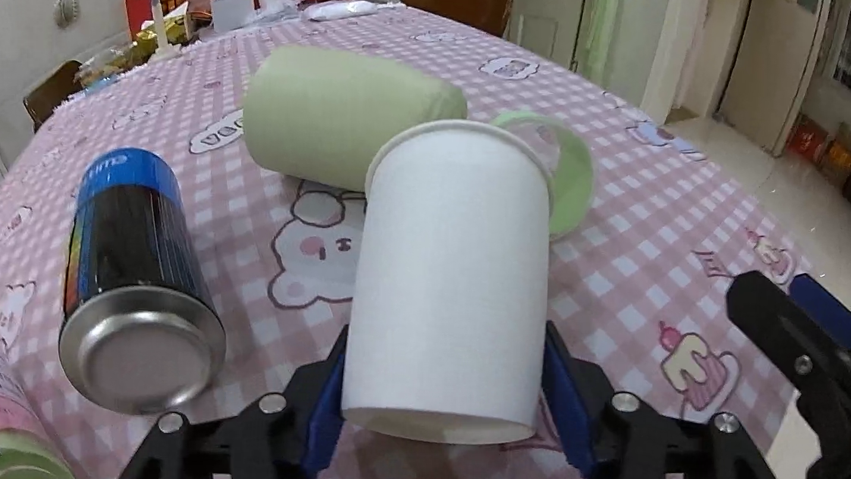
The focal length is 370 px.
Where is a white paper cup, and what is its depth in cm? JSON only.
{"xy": [448, 313], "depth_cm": 8.4}
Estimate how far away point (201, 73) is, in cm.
38.9
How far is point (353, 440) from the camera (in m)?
0.11
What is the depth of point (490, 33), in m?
0.69
